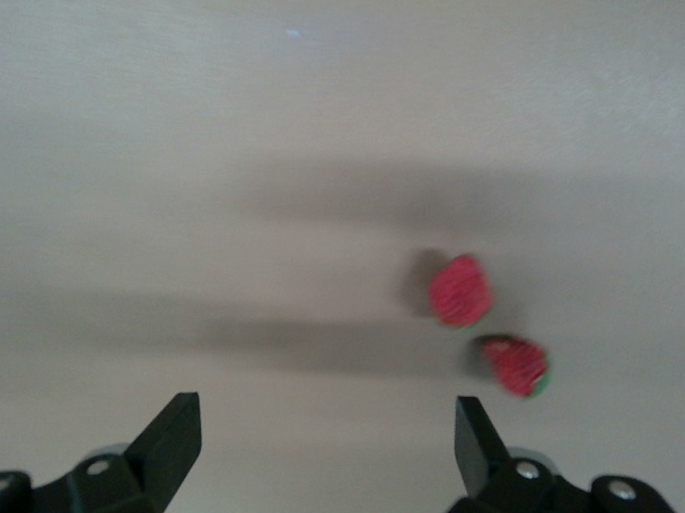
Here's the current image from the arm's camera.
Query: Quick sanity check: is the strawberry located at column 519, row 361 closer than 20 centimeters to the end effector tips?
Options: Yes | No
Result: Yes
